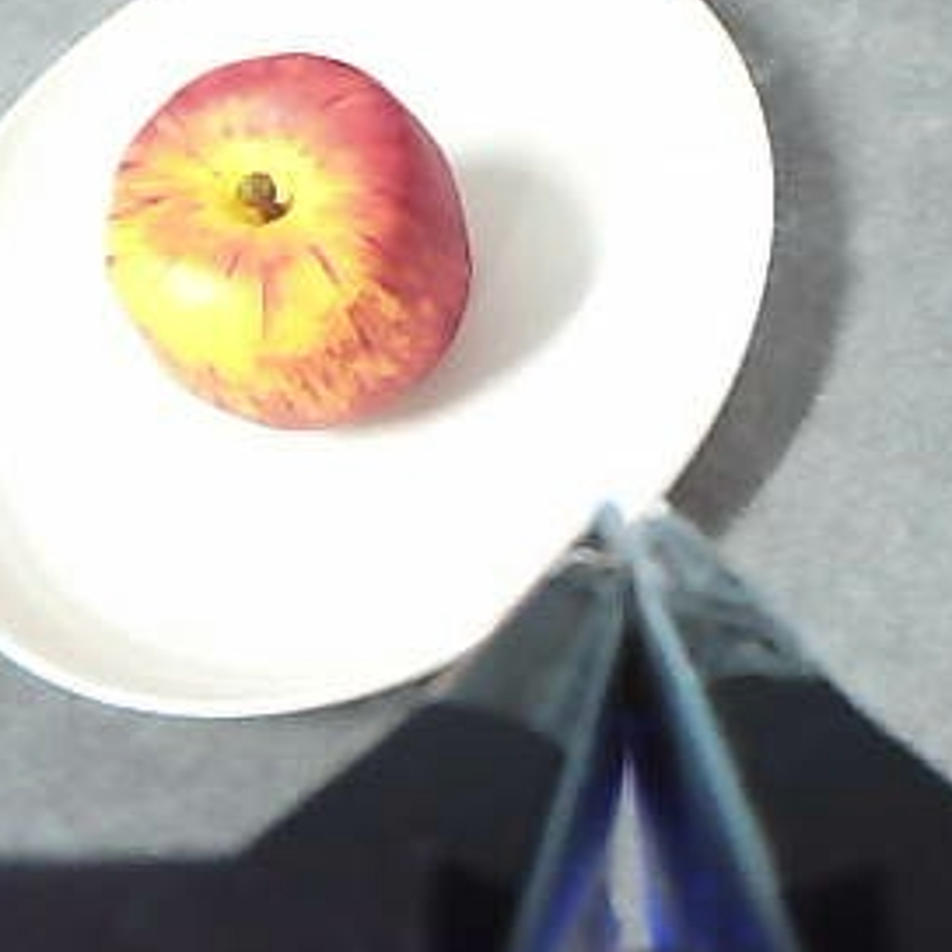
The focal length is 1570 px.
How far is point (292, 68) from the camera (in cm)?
30.6
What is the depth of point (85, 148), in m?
0.38
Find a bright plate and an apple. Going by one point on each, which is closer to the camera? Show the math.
Bright plate: at (159, 551), depth ≈ 32.8 cm
Apple: at (292, 264), depth ≈ 28.7 cm
Depths: 28.7 < 32.8
Answer: apple
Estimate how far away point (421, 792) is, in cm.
8.5
